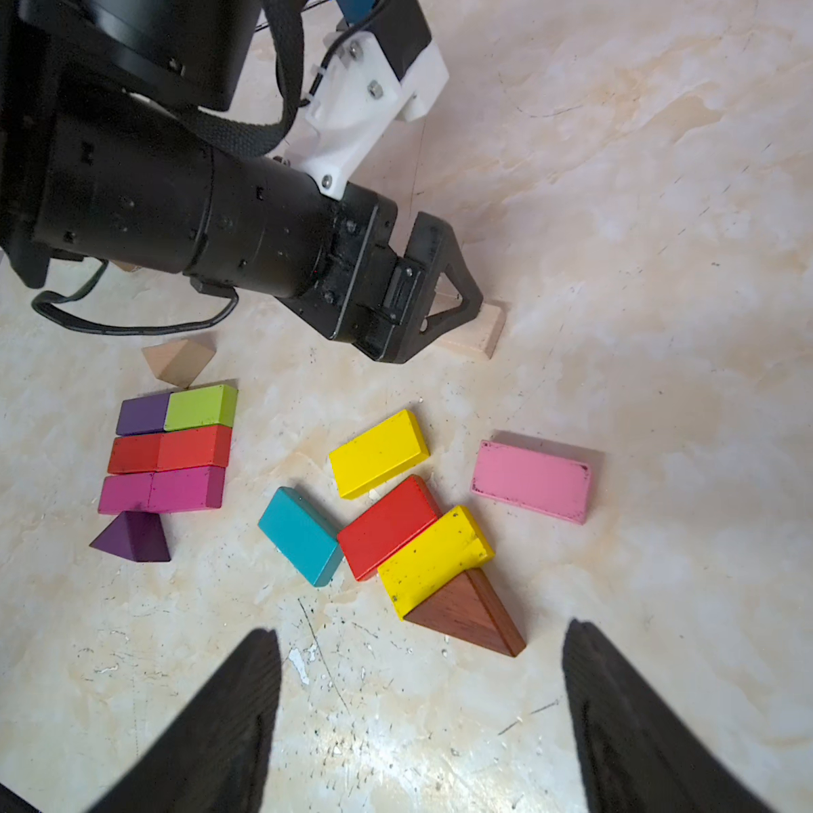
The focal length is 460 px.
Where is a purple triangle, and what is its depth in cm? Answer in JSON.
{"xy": [130, 537], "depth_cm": 33.3}
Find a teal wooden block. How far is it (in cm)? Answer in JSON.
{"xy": [301, 532], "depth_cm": 29.4}
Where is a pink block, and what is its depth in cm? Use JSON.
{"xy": [536, 481], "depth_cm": 24.7}
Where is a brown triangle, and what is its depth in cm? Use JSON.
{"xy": [464, 611], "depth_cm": 22.7}
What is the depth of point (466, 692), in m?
0.24
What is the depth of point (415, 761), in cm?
24.3
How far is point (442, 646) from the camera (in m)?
0.26
